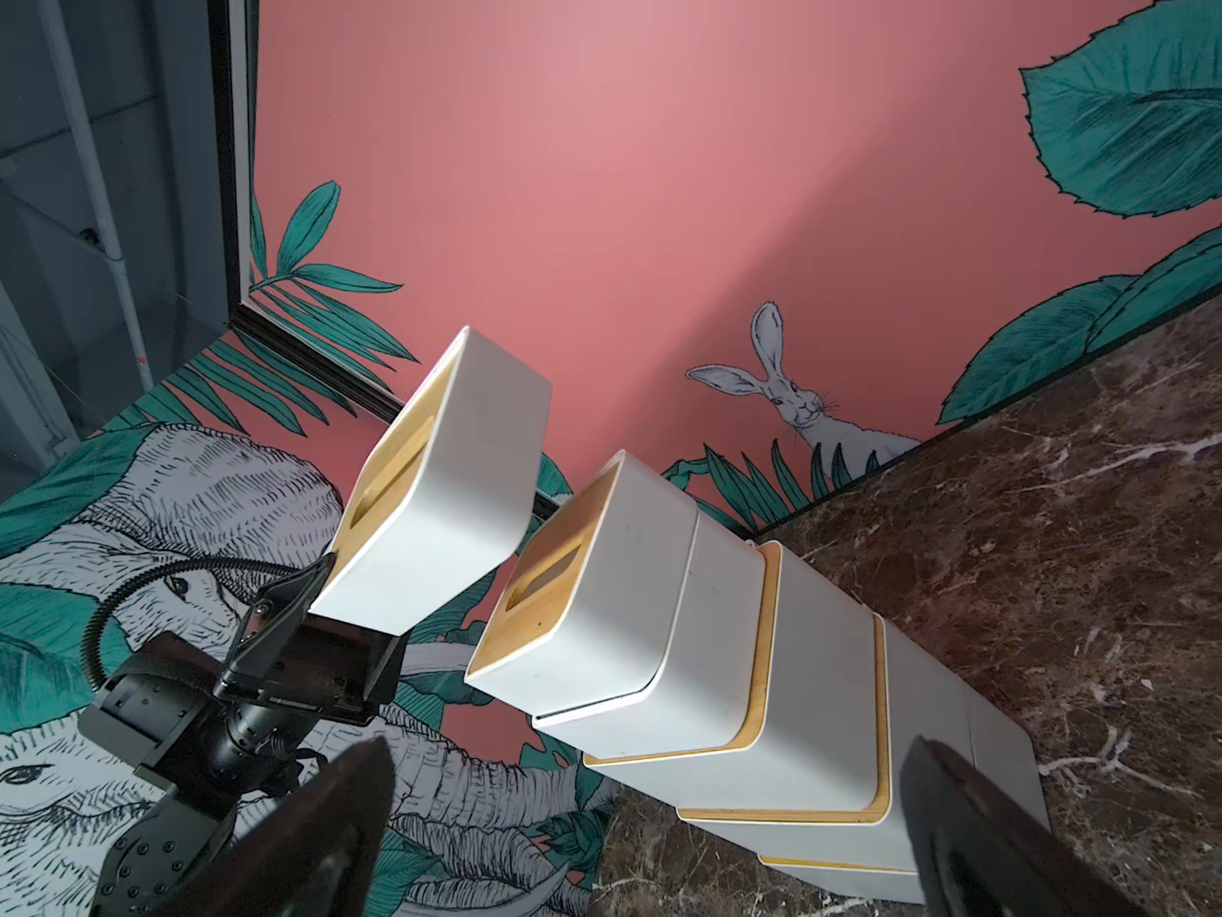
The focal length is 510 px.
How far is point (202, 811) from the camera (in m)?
0.344
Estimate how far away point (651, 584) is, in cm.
28.5
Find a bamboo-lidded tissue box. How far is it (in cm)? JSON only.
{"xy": [436, 517], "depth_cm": 22.8}
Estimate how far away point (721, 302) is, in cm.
65.6
